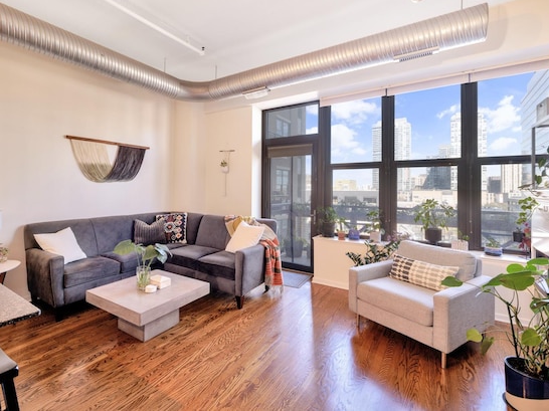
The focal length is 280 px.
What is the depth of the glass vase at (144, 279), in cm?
268.6
